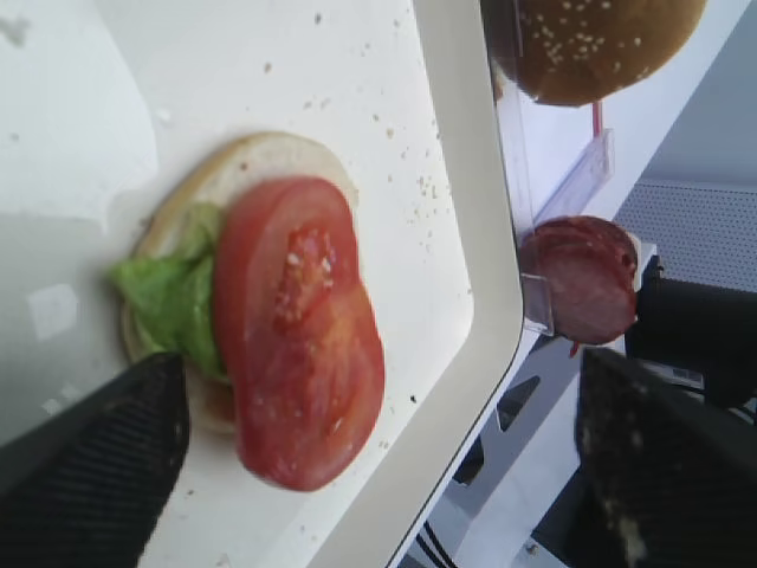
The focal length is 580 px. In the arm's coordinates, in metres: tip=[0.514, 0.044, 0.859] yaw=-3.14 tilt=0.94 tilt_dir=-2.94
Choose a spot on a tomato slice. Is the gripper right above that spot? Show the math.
Tomato slice: at (298, 340)
Where the gripper would land: (255, 348)
Gap right in the picture ~ 0.016 m
Gap up in the picture ~ -0.002 m
Picture right, in the arm's axes = (cos(yaw), sin(yaw)) = (cos(-3.14), sin(-3.14)) = (-1.000, -0.002)
Picture up, in the arm's axes = (-sin(yaw), cos(yaw)) = (0.002, -1.000)
Move = gap right * picture right + gap up * picture up = 0.016 * (-1.000, -0.002) + (-0.002) * (0.002, -1.000) = (-0.016, 0.002) m
Target = tip + move = (0.514, 0.044) + (-0.016, 0.002) = (0.498, 0.046) m
Distance to move = sqrt((-0.016)**2 + 0.002**2) = 0.016 m
Lined up (within 0.02 m)? 0.016 < 0.02, so yes
